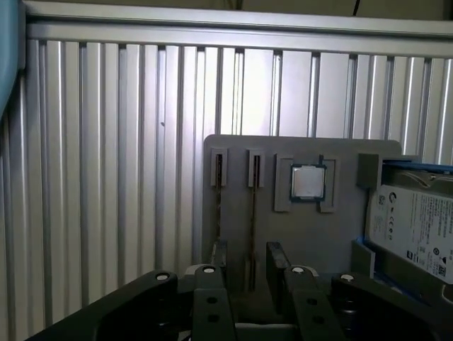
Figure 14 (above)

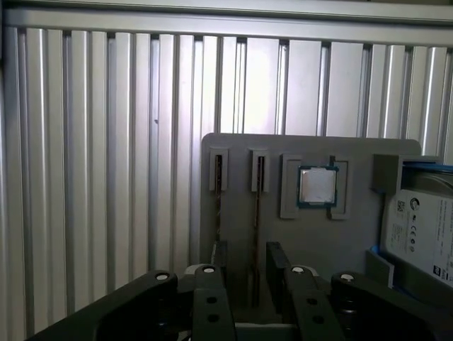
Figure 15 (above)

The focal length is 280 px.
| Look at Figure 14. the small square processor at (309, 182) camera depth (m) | 0.28 |
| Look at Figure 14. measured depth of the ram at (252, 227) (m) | 0.29 |
